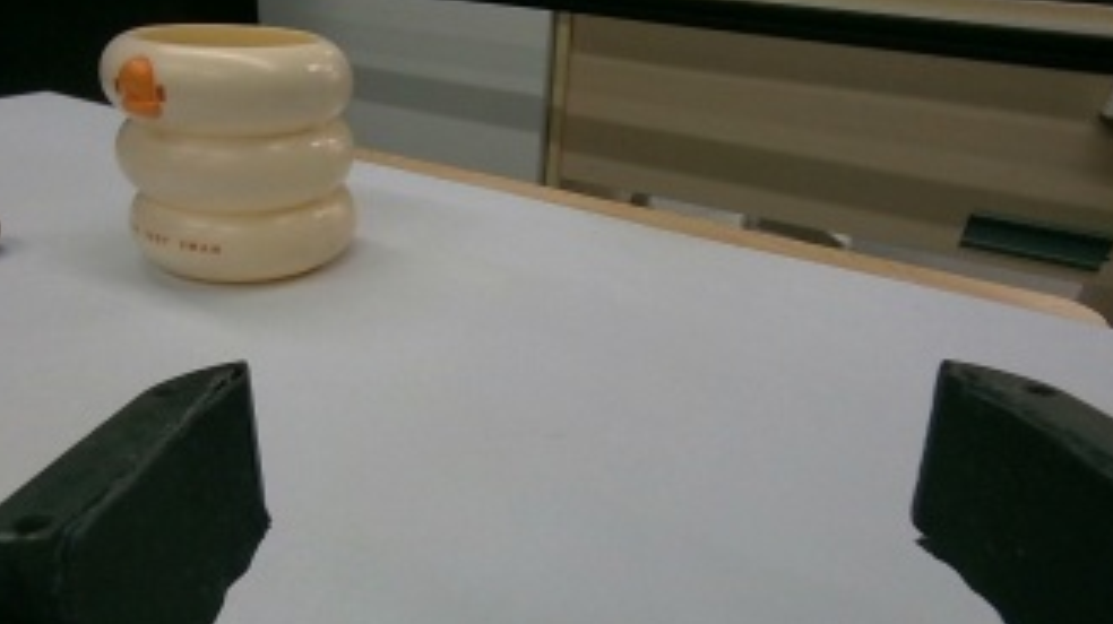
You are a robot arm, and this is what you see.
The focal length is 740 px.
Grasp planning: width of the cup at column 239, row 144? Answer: That'd be about 10 cm.
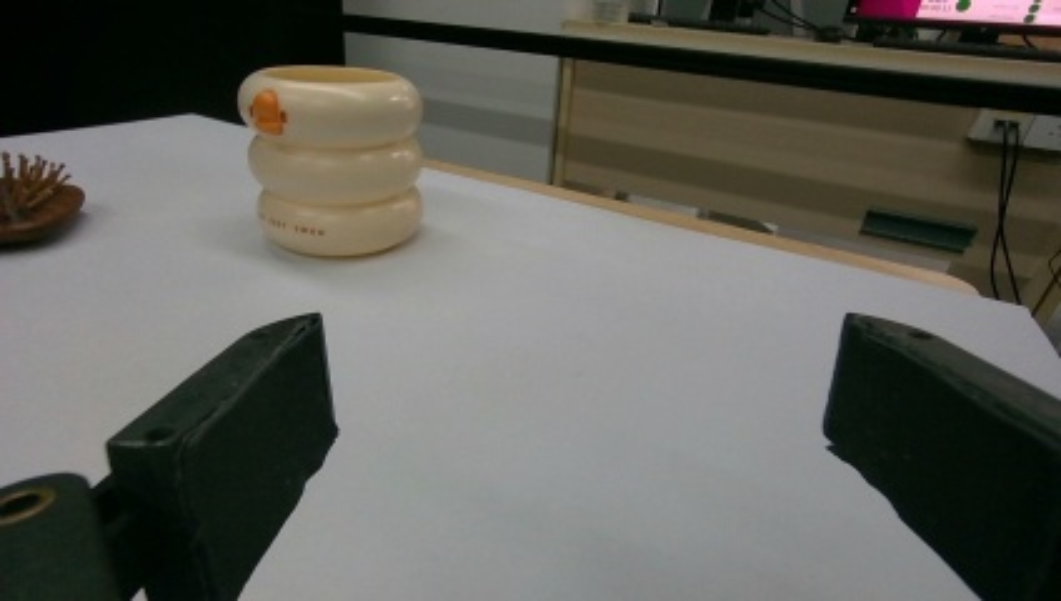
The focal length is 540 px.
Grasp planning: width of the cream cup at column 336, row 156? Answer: That'd be about 10 cm.
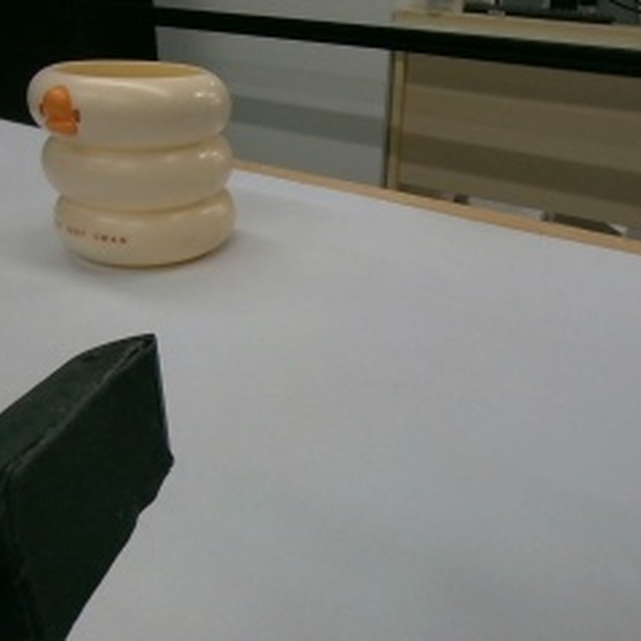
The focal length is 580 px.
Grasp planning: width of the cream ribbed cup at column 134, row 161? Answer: That'd be about 10 cm.
